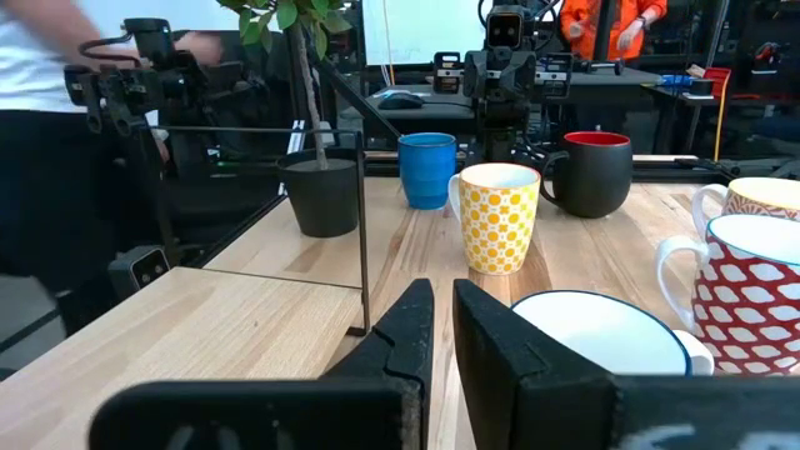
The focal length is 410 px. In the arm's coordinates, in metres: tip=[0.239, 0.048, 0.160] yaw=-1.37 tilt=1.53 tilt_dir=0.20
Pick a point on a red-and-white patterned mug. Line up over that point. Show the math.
Red-and-white patterned mug: at (743, 316)
Where the gripper would land: below the picture
Error right in the picture: about 0.221 m
Error up in the picture: about 0.144 m
Picture right, in the arm's axes = (cos(yaw), sin(yaw)) = (cos(-1.37), sin(-1.37)) = (0.199, -0.980)
Picture up, in the arm's axes = (-sin(yaw), cos(yaw)) = (0.980, 0.199)
Move = error right * picture right + error up * picture up = 0.221 * (0.199, -0.980) + 0.144 * (0.980, 0.199) = (0.185, -0.188) m
Target = tip + move = (0.239, 0.048) + (0.185, -0.188) = (0.424, -0.140) m
Length of the move = sqrt(0.185^2 + (-0.188)^2) = 0.264 m
Lined up already (within 0.02 m)? 0.264 >= 0.02, so no
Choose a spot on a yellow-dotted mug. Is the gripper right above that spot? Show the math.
Yellow-dotted mug: at (493, 193)
Where the gripper would land: below the picture
Error right in the picture: about 0.071 m
Error up in the picture: about 0.288 m
Picture right, in the arm's axes = (cos(yaw), sin(yaw)) = (cos(-1.37), sin(-1.37)) = (0.199, -0.980)
Picture up, in the arm's axes = (-sin(yaw), cos(yaw)) = (0.980, 0.199)
Move = error right * picture right + error up * picture up = 0.071 * (0.199, -0.980) + 0.288 * (0.980, 0.199) = (0.296, -0.012) m
Target = tip + move = (0.239, 0.048) + (0.296, -0.012) = (0.535, 0.036) m
Length of the move = sqrt(0.296^2 + (-0.012)^2) = 0.296 m
Lined up (within 0.02 m)? 0.296 >= 0.02, so no
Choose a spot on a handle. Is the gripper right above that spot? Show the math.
Handle: at (679, 243)
Where the gripper would land: below the picture
Error right in the picture: about 0.197 m
Error up in the picture: about 0.190 m
Picture right, in the arm's axes = (cos(yaw), sin(yaw)) = (cos(-1.37), sin(-1.37)) = (0.199, -0.980)
Picture up, in the arm's axes = (-sin(yaw), cos(yaw)) = (0.980, 0.199)
Move = error right * picture right + error up * picture up = 0.197 * (0.199, -0.980) + 0.190 * (0.980, 0.199) = (0.225, -0.155) m
Target = tip + move = (0.239, 0.048) + (0.225, -0.155) = (0.464, -0.107) m
Length of the move = sqrt(0.225^2 + (-0.155)^2) = 0.273 m
Lined up (within 0.02 m)? 0.273 >= 0.02, so no
